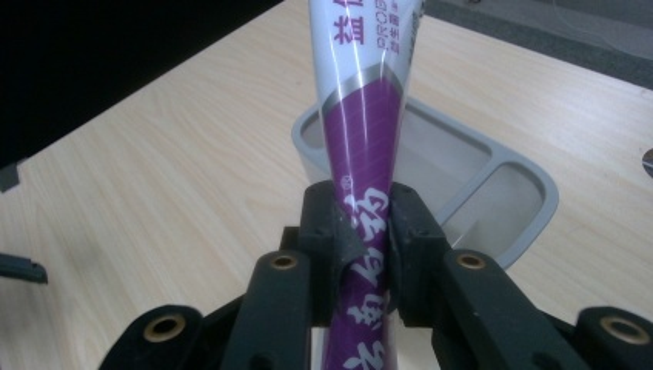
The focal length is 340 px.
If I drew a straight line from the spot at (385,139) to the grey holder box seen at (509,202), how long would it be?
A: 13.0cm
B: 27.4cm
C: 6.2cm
A
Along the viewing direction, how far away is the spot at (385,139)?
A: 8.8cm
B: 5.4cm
A
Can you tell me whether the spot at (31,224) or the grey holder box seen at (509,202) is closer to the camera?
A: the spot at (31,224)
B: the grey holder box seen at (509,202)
B
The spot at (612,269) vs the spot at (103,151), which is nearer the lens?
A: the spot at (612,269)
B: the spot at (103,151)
A
